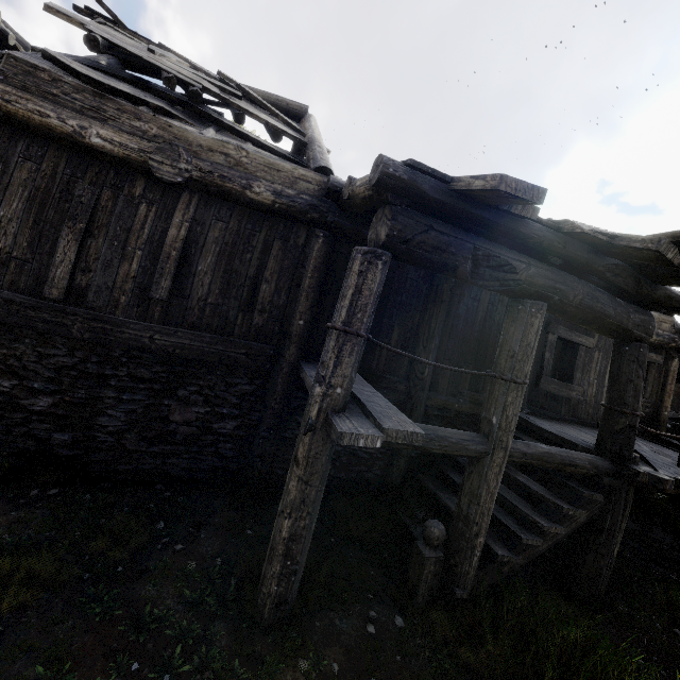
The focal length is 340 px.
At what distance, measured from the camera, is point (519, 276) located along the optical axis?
4039mm

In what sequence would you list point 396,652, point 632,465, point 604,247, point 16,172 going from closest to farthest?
1. point 396,652
2. point 604,247
3. point 16,172
4. point 632,465

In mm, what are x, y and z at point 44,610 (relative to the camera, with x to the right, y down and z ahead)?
(-2781, 2541, 3195)

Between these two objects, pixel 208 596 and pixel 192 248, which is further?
pixel 192 248

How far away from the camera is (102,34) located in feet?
17.3

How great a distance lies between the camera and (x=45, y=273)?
452 centimetres

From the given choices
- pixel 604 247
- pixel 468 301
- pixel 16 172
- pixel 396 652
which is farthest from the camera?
pixel 468 301

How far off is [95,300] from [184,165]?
88.4 inches

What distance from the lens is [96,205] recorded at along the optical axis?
4.64 meters

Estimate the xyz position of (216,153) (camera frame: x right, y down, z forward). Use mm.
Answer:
(-1830, -2757, 5027)

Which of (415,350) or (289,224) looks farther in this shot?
(415,350)

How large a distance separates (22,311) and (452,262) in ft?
17.9

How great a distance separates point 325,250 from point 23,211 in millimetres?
4030

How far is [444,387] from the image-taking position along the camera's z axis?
6.60 metres

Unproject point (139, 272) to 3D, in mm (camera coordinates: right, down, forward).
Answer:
(-2849, -960, 4836)

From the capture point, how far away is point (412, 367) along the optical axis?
629cm

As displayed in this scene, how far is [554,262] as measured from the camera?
425 cm

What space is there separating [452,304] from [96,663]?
6486 mm

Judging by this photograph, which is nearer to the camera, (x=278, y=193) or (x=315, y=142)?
(x=278, y=193)

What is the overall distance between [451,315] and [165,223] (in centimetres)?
504

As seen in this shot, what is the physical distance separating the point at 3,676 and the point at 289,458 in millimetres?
3633

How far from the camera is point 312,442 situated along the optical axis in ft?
11.5

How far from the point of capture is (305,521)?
140 inches
